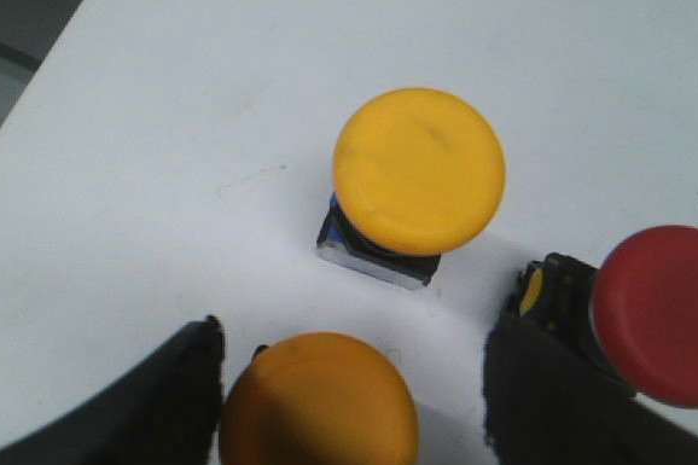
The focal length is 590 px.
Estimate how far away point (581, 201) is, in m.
0.21
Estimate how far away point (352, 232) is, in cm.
16.4
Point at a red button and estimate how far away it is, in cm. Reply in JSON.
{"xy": [670, 315], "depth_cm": 12.4}
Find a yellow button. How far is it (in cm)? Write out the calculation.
Position in the image: (321, 432)
Edge pixels: (219, 436), (419, 436)
Span in pixels = 419 - 219 = 200 px
Actual span: about 3.8 cm
Distance from the camera = focal length * actual span / span in pixels = 590 * 3.8 / 200 = 11.2 cm
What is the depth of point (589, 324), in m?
0.14
